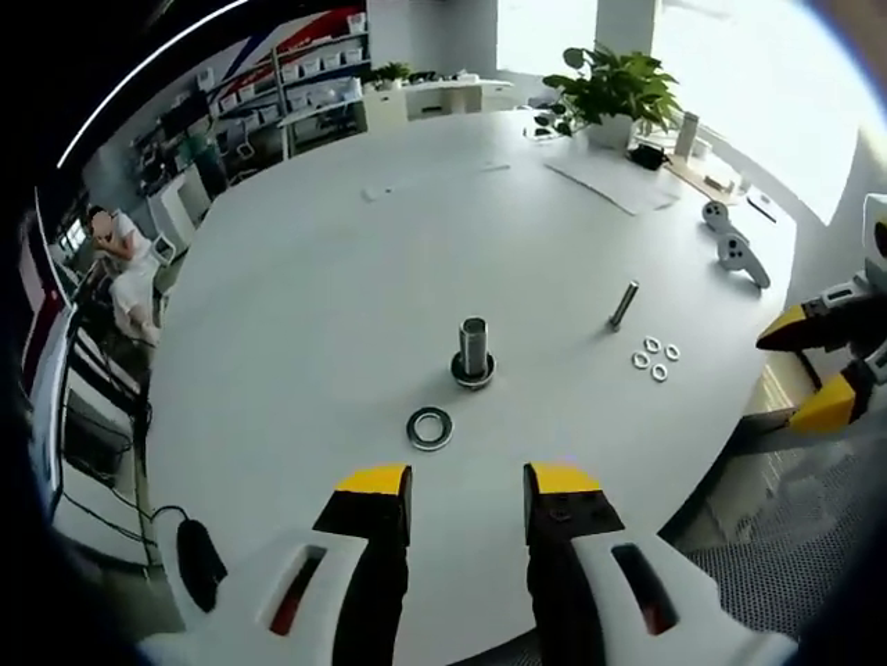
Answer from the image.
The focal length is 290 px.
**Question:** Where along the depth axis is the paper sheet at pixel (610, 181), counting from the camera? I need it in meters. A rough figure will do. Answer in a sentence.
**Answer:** From the viewpoint of this photo, the paper sheet at pixel (610, 181) is 0.51 meters away.

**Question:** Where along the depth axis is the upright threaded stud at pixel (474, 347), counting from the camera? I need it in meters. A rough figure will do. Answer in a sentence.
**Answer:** From the viewpoint of this photo, the upright threaded stud at pixel (474, 347) is 0.20 meters away.

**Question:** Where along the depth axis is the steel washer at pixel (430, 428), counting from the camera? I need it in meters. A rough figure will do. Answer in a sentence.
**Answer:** From the viewpoint of this photo, the steel washer at pixel (430, 428) is 0.23 meters away.

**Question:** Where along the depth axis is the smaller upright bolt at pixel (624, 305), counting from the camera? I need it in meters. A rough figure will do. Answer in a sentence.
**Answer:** From the viewpoint of this photo, the smaller upright bolt at pixel (624, 305) is 0.25 meters away.

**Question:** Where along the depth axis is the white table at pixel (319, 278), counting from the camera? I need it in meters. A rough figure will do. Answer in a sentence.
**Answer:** From the viewpoint of this photo, the white table at pixel (319, 278) is 0.34 meters away.

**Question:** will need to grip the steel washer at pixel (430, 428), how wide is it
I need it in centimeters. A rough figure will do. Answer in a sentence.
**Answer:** A gripper closing on the steel washer at pixel (430, 428) needs an opening of about 4 centimeters.

